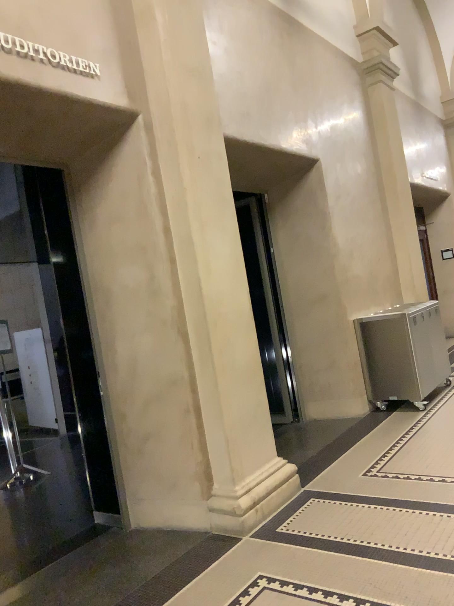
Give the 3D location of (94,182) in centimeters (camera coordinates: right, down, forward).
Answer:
(-89, -77, 341)

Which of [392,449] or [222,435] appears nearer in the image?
[222,435]

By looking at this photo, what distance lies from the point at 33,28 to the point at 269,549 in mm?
3102

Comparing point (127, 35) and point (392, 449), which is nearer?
point (127, 35)

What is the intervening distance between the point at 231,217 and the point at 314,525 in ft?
6.78

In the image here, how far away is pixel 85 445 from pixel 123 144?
7.06ft

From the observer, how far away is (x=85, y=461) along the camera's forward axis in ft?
12.1

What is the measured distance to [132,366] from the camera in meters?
3.41

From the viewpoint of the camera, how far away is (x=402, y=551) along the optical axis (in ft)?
8.44

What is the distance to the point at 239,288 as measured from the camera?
140 inches

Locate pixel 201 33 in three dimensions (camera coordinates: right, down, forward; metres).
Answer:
(-0.18, -1.87, 3.58)

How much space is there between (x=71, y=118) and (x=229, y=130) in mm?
1439

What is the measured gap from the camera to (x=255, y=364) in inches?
140

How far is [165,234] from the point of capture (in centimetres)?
328

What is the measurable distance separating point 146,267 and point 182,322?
0.43 meters

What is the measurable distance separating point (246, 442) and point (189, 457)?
397 mm

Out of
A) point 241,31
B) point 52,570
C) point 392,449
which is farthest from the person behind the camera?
point 241,31

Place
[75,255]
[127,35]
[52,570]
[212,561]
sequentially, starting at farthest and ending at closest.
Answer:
1. [75,255]
2. [127,35]
3. [52,570]
4. [212,561]

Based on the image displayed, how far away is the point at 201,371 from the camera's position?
3.25 metres

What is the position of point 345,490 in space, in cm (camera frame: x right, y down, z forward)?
(81, 131, 341)

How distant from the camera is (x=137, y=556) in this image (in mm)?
3010

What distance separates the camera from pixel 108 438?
11.5ft

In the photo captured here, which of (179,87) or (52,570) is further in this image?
(179,87)
